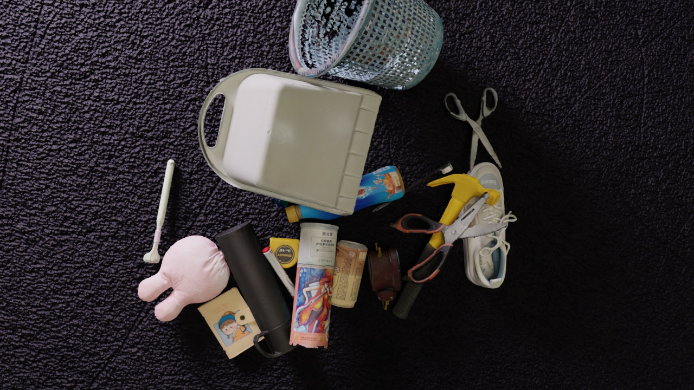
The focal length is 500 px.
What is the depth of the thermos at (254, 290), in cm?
89.5
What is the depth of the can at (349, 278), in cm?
92.8
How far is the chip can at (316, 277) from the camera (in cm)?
89.0
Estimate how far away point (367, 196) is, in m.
0.883
